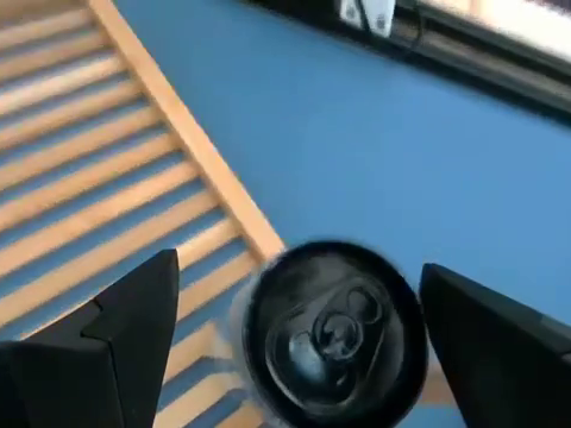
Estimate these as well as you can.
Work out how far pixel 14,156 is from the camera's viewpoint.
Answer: 0.241 metres
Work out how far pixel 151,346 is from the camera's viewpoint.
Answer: 0.073 metres
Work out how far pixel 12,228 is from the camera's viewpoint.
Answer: 0.223 metres
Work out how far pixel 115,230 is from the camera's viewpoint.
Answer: 0.241 metres
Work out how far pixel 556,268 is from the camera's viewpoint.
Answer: 0.331 metres
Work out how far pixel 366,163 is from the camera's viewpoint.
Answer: 0.314 metres
